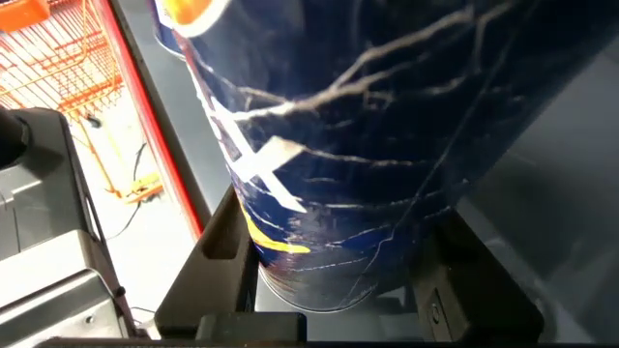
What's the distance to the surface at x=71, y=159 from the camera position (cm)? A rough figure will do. Approx. 39 cm
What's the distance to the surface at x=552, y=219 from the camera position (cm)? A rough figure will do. Approx. 18 cm
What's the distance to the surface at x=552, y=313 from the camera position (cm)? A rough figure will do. Approx. 15 cm
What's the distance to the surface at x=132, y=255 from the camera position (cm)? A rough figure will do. Approx. 120 cm
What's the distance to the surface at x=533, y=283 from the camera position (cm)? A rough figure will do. Approx. 16 cm
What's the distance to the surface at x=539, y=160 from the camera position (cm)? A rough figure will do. Approx. 19 cm
